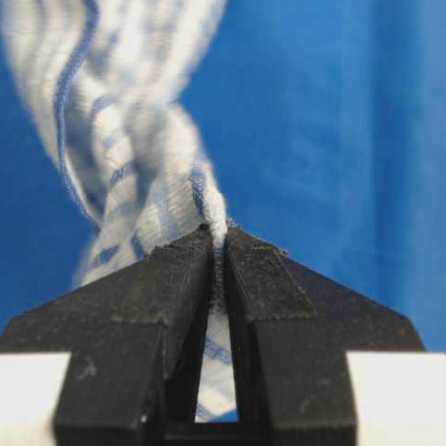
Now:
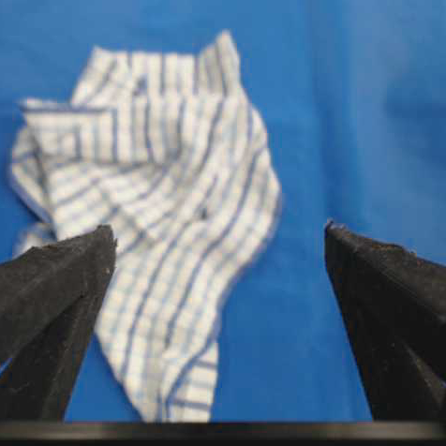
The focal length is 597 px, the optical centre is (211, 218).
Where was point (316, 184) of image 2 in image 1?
[360, 41]
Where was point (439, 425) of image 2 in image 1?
on the gripper
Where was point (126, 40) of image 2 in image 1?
out of view
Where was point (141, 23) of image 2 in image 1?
out of view
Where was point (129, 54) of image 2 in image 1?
out of view
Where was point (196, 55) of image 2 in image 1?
out of view
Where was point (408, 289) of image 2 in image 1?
on the gripper
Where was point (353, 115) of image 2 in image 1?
out of view
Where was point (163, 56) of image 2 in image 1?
out of view
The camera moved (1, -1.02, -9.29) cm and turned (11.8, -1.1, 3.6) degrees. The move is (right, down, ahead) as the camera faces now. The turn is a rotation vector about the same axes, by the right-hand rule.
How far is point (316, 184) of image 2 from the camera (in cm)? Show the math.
Match in image 1: (360, 41)
Lens distortion: small
With the camera's turn undone = (360, 41) rotated by (-11.8, 1.1, -3.6) degrees = (359, 159)
Disparity in x = 359 - 316 = 43 px
Pixels from centre = 359 - 211 = 148 px
Depth = (focal length × move right - pixels from centre × move ahead) / disparity = (597 × 1 - 148 × (-9.29)) / 43 = (597 - (-1374.92)) / 43 = 1971.92 / 43 = 45.9 cm
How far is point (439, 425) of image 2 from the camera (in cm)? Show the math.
Match in image 1: it moves with the camera, so can't triangulate
Estimated depth ≈ 9.4 cm
